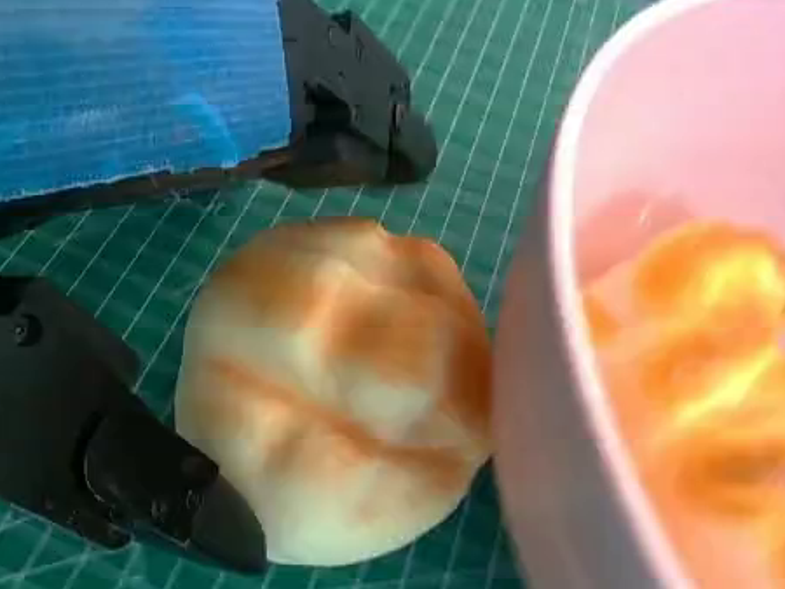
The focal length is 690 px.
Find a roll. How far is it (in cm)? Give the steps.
Position in the image: (330, 385)
Endpoints: (333, 218), (333, 565)
Apparent size = 565 − 218 = 347 px
Real size ≈ 7.4 cm
Depth = focal length × real size / apparent size = 690 × 7.4 / 347 = 14.7 cm
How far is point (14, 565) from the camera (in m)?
0.14
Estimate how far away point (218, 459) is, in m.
0.14
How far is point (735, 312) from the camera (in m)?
0.14
